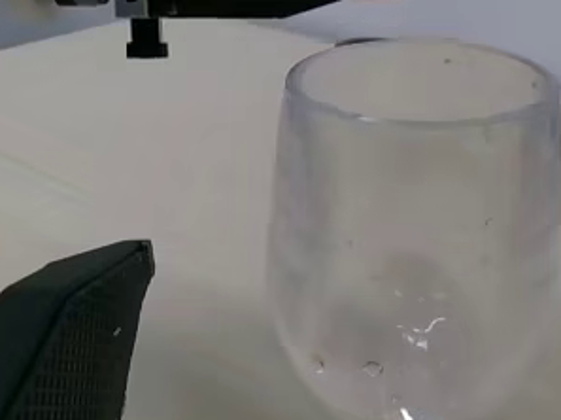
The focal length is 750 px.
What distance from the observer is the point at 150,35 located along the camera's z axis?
235 millimetres

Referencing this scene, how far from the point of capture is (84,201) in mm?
488

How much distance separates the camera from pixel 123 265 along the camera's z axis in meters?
0.09

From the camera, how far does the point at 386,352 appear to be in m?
0.18

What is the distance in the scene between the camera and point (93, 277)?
8.5 centimetres

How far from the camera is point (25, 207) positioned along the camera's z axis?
1.586ft

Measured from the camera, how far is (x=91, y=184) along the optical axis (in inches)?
20.16

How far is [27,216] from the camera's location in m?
0.47
